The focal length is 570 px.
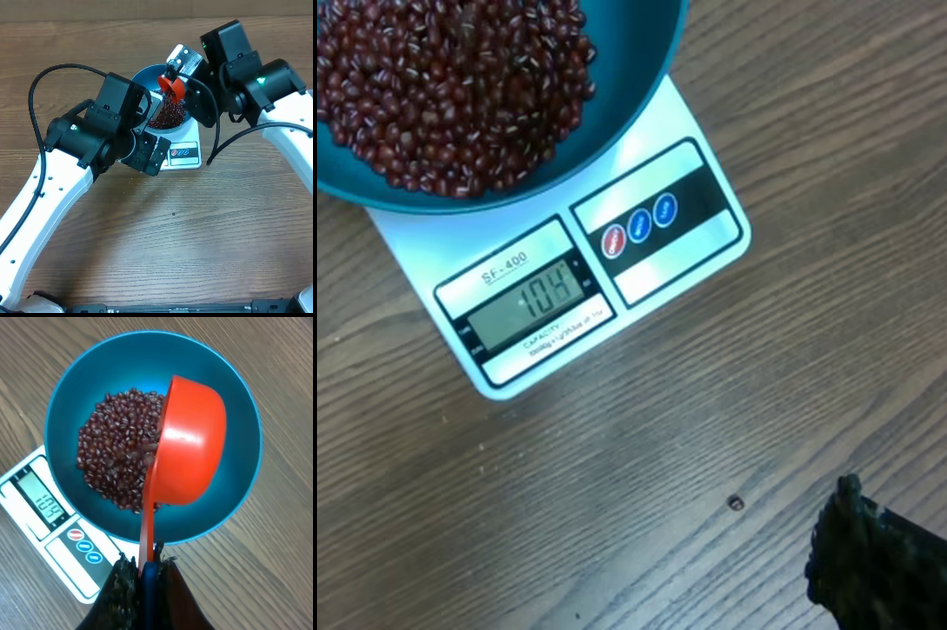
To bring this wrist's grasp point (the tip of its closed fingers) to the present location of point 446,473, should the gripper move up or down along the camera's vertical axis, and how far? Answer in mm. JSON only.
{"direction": "down", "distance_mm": 44}

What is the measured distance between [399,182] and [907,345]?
26.5 cm

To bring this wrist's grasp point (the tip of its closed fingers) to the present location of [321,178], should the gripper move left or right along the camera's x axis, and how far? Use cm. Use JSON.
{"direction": "left", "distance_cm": 8.8}

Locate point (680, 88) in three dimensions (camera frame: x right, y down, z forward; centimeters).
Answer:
(2.4, -11.6, 29.5)

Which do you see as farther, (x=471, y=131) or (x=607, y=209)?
(x=607, y=209)

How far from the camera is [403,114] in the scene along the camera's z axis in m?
0.21

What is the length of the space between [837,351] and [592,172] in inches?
6.17

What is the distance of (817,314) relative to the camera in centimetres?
30.8

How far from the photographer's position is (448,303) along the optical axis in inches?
9.83

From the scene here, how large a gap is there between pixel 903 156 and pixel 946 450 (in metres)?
0.16

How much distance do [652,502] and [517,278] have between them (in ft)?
0.43

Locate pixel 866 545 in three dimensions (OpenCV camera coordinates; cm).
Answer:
(3.4, 3.4, 8.9)

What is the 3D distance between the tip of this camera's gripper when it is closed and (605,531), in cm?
20.3

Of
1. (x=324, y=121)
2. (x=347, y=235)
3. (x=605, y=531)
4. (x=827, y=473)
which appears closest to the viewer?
(x=324, y=121)

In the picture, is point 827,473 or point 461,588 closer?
point 461,588

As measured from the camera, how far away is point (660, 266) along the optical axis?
0.28m

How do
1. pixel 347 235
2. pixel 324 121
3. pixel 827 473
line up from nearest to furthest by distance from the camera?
pixel 324 121 < pixel 347 235 < pixel 827 473

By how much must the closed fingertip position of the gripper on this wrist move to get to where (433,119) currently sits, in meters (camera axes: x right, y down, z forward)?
(-0.064, -0.111, 0.120)

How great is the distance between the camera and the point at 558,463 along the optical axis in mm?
280

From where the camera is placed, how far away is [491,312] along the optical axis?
0.842ft

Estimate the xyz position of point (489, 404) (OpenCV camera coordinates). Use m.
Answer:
(-0.070, 0.044, 0.273)

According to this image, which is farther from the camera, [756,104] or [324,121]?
[756,104]

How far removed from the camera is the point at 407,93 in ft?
0.71

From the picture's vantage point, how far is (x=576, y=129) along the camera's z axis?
236 mm

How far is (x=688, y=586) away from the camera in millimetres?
292

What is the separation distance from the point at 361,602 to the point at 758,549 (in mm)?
200

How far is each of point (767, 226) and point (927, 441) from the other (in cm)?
14.1
